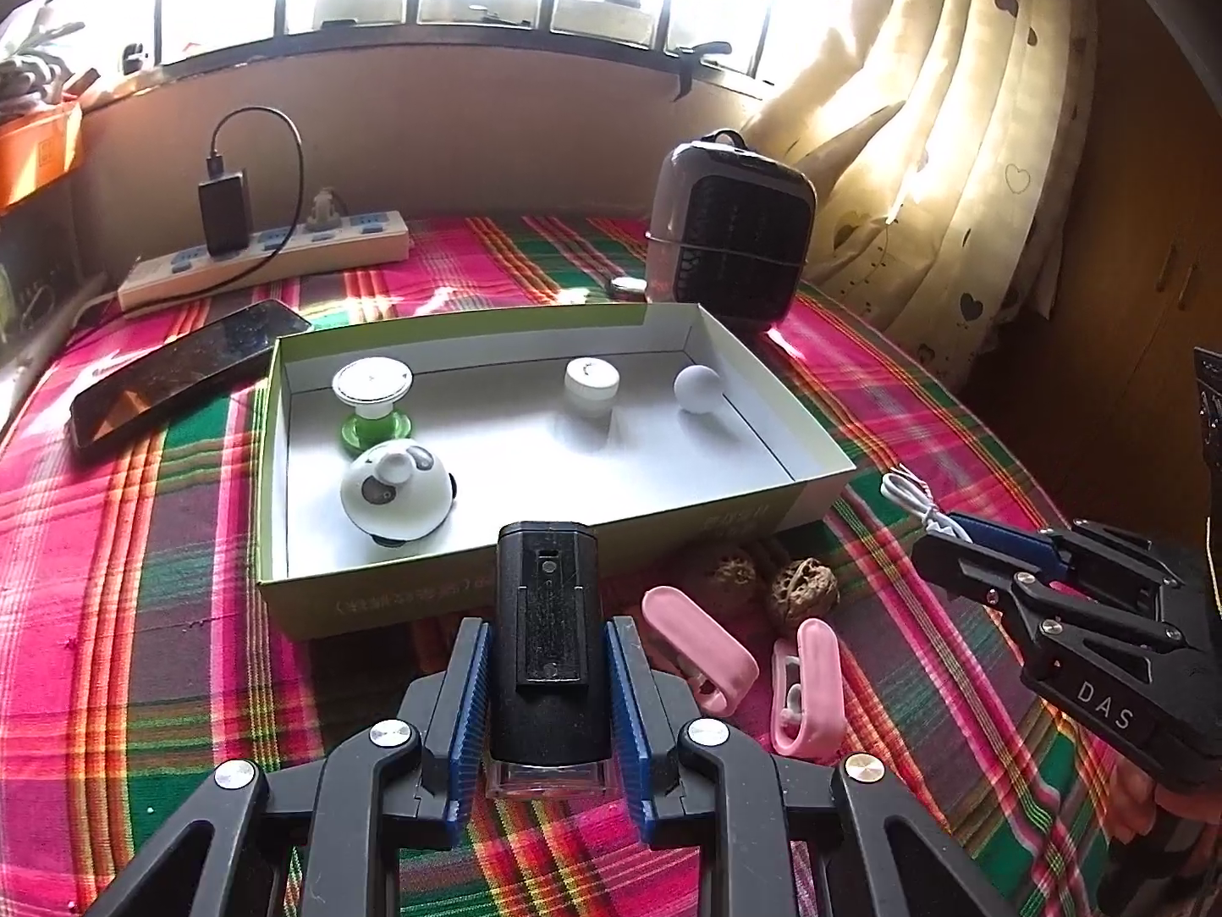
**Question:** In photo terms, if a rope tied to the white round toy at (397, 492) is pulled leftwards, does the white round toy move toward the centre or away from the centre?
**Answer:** Away from the centre

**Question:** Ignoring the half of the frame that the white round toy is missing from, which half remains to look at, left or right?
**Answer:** Left

